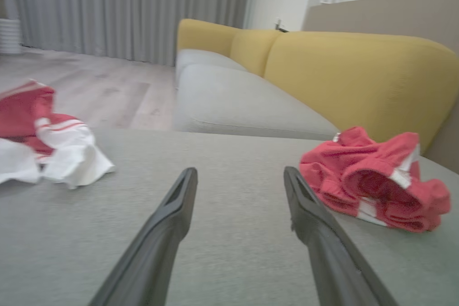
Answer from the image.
- Would the garment at pixel <374, 183> go between two walls 2 in apart? (yes/no)
- no
- Could you estimate how far the garment at pixel <374, 183> is from the camera in inches? A rough figure will do.
- 10 in
